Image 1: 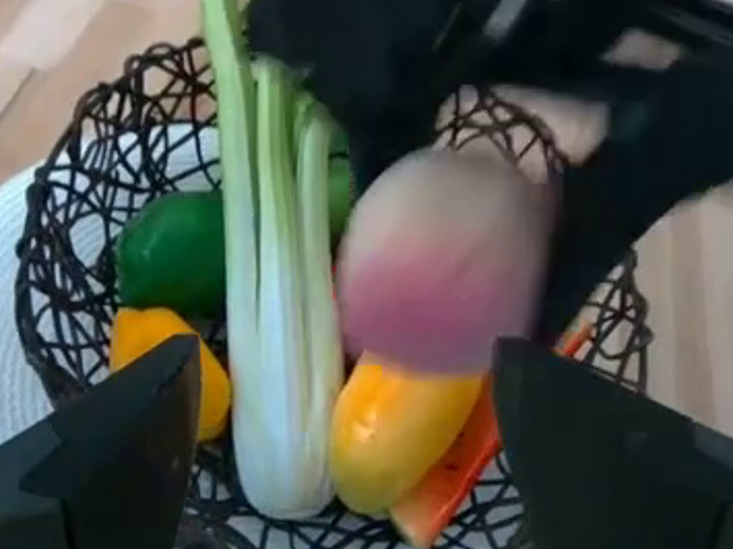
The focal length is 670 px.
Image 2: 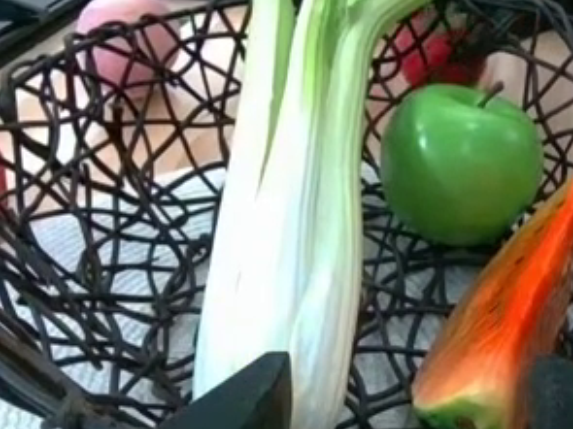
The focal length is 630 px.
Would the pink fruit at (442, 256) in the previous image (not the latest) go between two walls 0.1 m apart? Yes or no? yes
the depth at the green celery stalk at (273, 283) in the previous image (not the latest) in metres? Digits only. 0.320
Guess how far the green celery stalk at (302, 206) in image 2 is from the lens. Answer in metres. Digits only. 0.225
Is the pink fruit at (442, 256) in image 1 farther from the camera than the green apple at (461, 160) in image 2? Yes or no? no
